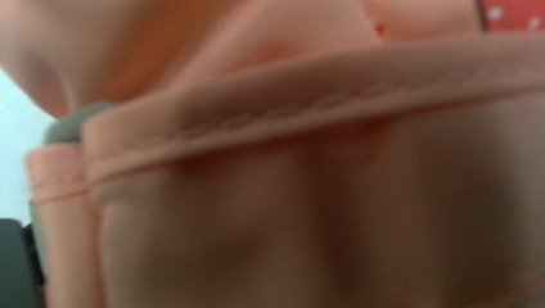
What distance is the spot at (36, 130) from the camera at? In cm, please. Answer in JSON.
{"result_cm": 10.1}

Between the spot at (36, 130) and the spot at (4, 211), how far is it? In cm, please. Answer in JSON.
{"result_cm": 3.0}

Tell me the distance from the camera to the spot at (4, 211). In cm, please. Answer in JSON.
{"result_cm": 9.6}

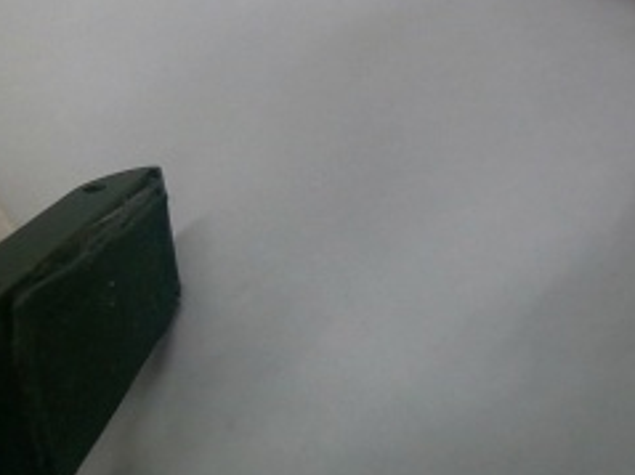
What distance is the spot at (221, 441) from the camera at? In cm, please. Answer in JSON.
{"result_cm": 9.1}

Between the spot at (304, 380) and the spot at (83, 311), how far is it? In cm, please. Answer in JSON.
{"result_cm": 3.8}

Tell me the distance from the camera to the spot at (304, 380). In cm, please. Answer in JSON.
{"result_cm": 9.7}

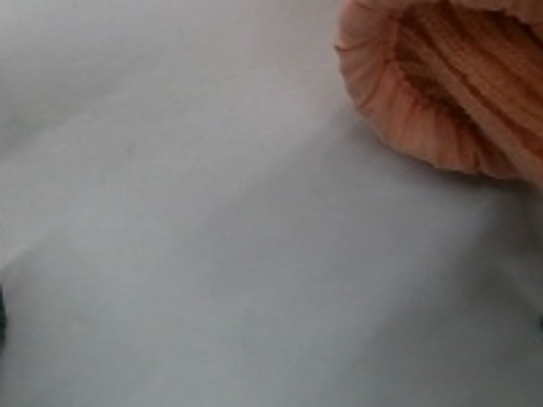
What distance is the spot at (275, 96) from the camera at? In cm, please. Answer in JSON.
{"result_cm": 12.4}

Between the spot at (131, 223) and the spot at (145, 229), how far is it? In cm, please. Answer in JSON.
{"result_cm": 0.3}

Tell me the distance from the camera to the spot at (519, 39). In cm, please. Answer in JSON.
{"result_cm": 8.6}

